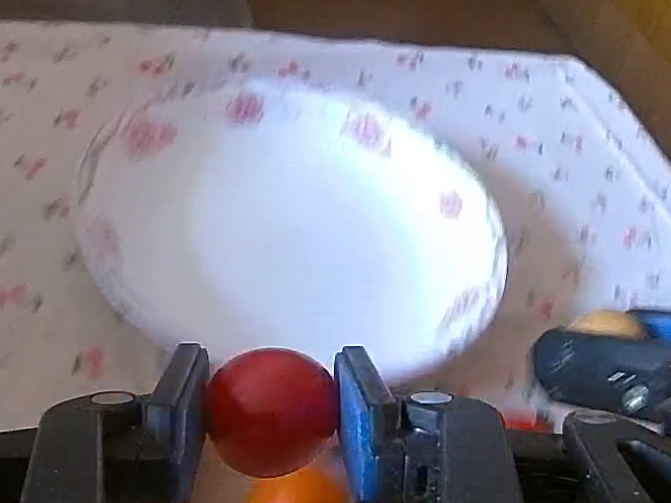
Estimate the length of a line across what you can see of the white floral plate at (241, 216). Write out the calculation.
Physical size: about 18.3 cm
Edge pixels: (76, 204), (506, 251)
Size in pixels = sqrt((506 - 76)^2 + (251 - 204)^2) = 433 px
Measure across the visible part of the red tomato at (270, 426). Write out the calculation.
Physical size: about 2.5 cm
Edge pixels: (270, 348), (270, 476)
Size in pixels = 476 - 348 = 128 px
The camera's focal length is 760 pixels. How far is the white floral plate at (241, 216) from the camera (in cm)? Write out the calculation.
Distance from the camera = focal length * physical size / size in pixels = 760 * 18.3 / 433 = 32.1 cm
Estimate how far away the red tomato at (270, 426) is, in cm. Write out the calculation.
Distance from the camera = focal length * physical size / size in pixels = 760 * 2.5 / 128 = 14.8 cm
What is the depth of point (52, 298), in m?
0.29
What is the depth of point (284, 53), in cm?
45.7
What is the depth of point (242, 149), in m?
0.37
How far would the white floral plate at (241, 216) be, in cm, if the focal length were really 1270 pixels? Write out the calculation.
Distance from the camera = focal length * physical size / size in pixels = 1270 * 18.3 / 433 = 53.7 cm
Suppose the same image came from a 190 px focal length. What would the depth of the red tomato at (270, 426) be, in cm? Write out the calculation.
Distance from the camera = focal length * physical size / size in pixels = 190 * 2.5 / 128 = 3.7 cm
